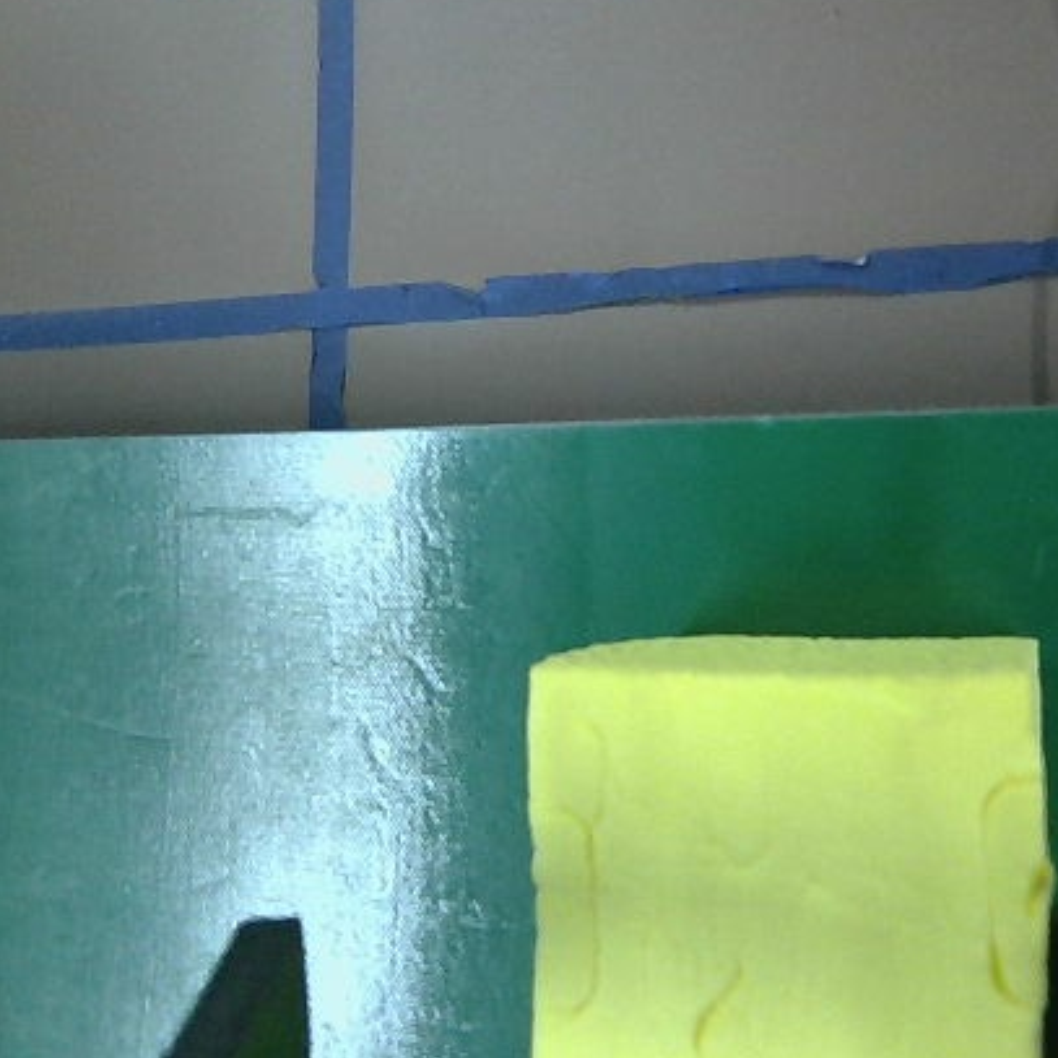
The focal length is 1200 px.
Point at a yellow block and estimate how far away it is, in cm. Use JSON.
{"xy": [794, 872], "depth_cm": 14.4}
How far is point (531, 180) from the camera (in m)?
0.287
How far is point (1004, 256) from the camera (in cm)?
25.5
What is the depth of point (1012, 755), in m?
0.138
